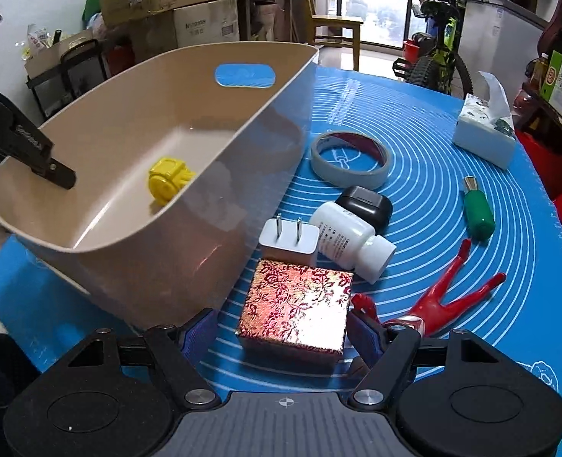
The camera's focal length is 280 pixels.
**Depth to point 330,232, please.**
19.0 cm

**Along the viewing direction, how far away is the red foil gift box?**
15.0 cm

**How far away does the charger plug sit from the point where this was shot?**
17.3 cm

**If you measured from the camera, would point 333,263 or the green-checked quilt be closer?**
I can't tell, because I don't see any green-checked quilt.

